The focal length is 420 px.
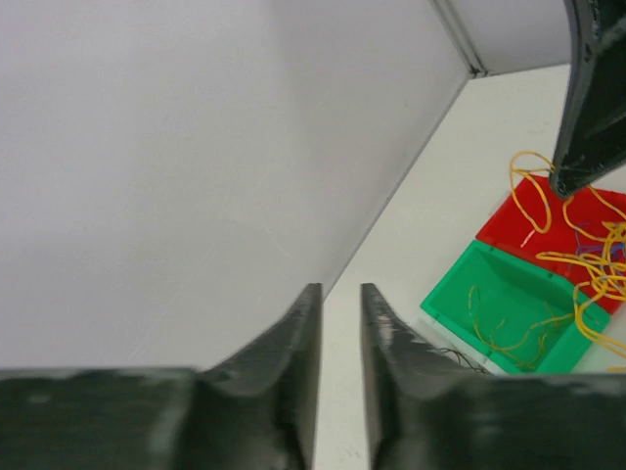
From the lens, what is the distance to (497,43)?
2.942 ft

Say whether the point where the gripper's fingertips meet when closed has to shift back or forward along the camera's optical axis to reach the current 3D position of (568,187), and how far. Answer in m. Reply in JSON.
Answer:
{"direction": "forward", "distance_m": 0.084}

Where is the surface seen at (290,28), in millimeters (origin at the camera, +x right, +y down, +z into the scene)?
(-38, -356, 734)

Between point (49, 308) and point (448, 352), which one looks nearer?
point (448, 352)

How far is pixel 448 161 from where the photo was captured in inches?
32.18

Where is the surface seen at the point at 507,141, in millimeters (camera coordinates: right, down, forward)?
(352, -169, 737)

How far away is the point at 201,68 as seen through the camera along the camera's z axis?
2.201ft

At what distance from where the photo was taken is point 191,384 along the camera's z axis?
0.110ft

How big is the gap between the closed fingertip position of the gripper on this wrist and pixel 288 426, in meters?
0.09

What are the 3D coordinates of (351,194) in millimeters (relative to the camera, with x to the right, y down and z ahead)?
(80, -82, 855)

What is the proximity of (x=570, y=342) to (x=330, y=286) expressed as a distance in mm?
487

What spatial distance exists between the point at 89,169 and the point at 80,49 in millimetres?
159

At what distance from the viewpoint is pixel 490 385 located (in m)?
0.03

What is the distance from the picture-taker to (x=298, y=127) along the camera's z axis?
2.532 ft

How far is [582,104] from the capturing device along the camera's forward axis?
209mm

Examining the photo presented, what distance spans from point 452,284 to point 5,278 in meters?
0.59

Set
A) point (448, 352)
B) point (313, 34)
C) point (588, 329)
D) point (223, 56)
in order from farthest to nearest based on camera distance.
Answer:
point (313, 34)
point (223, 56)
point (448, 352)
point (588, 329)

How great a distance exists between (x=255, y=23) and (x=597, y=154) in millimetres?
622

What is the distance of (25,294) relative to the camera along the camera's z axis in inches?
23.50

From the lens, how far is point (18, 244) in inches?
22.98

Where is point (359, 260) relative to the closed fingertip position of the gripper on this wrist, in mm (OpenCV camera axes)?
(82, 32, 674)

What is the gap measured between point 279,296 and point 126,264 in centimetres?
27.0

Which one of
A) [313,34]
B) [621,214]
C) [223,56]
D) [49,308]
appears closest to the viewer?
[621,214]

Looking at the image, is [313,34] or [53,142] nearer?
[53,142]

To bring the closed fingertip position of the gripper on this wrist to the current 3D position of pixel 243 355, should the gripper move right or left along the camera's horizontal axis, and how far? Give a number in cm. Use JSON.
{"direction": "left", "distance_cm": 2.4}

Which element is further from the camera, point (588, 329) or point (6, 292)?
point (6, 292)

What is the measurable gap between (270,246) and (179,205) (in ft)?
0.58
